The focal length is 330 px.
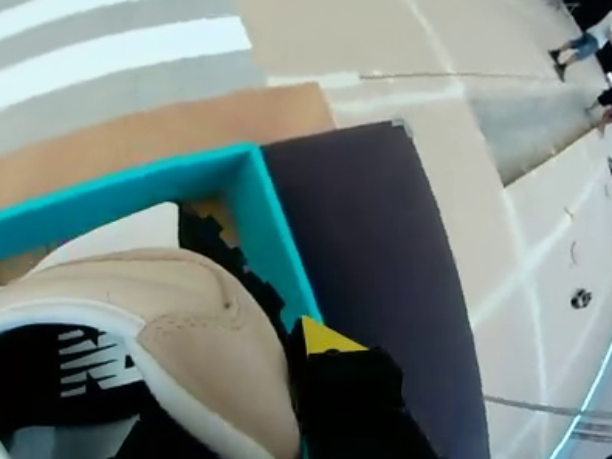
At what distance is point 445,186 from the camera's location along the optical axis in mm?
1589

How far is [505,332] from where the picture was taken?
5.376 feet

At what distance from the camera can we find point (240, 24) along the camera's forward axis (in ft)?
4.16

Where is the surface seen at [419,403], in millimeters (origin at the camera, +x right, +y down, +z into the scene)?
(180, 274, 437)

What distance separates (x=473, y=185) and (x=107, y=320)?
1.93m

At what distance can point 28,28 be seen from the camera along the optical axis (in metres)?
0.85

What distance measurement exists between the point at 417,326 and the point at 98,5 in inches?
66.31

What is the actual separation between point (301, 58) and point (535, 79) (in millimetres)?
2706

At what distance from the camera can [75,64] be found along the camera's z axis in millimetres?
948

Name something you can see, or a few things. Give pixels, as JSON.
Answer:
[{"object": "shoe", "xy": [116, 329]}]

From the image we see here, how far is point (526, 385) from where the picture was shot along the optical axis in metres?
1.70

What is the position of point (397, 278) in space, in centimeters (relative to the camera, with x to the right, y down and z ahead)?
(13.2, 7.1, 45.5)

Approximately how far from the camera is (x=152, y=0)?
1107 millimetres

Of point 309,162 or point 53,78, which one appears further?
point 53,78

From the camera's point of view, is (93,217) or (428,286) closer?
(93,217)

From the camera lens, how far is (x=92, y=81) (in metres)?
0.98

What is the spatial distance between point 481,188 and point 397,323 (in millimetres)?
1597

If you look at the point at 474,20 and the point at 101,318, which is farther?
the point at 474,20
